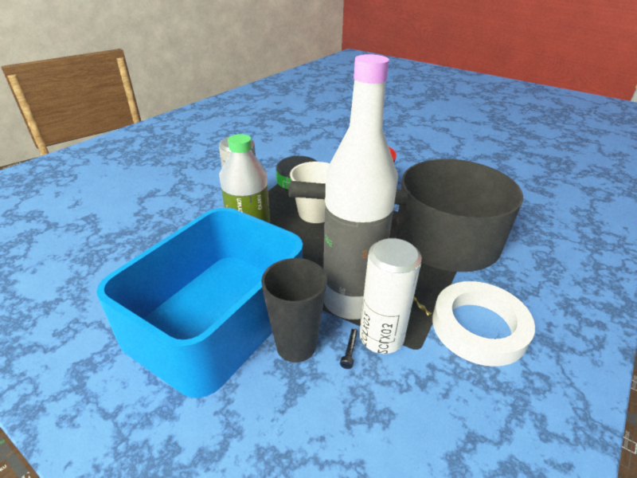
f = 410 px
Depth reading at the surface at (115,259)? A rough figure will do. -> roughly 61 centimeters
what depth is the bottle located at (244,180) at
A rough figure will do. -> roughly 55 centimeters
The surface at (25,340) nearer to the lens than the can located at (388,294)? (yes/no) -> no
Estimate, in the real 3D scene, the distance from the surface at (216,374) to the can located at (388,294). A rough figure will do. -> roughly 20 centimeters
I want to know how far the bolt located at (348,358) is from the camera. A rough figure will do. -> roughly 46 centimeters
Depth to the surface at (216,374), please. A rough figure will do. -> roughly 43 centimeters
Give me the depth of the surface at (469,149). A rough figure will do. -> roughly 92 centimeters
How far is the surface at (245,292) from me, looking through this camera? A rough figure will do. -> roughly 55 centimeters
